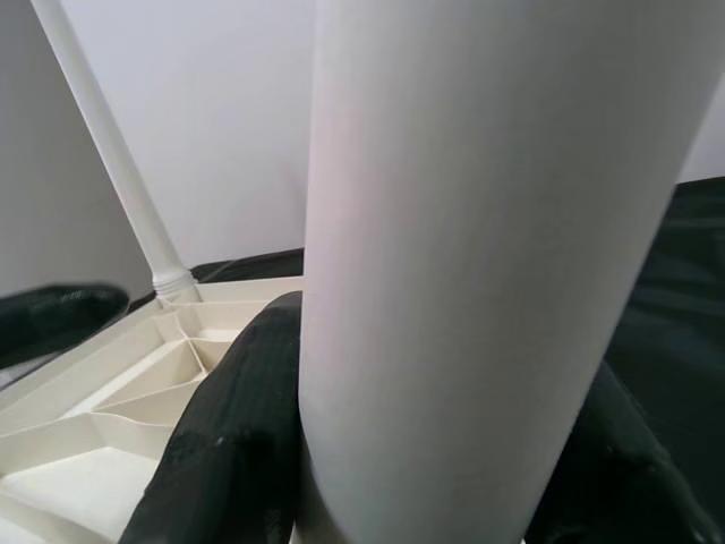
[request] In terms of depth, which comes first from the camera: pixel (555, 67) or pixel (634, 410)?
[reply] Pixel (555, 67).
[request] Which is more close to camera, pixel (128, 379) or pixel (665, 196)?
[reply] Pixel (665, 196).
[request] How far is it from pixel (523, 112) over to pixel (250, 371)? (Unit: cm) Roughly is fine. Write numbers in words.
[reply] Five centimetres.
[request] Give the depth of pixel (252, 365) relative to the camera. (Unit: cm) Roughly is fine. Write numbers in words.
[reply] Six centimetres.
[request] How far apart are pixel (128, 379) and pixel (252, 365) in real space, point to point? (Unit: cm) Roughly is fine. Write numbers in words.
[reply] Thirty-five centimetres.
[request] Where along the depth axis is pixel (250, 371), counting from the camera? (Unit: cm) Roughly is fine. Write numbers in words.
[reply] Six centimetres.
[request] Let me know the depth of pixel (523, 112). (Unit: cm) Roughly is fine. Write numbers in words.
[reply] Four centimetres.
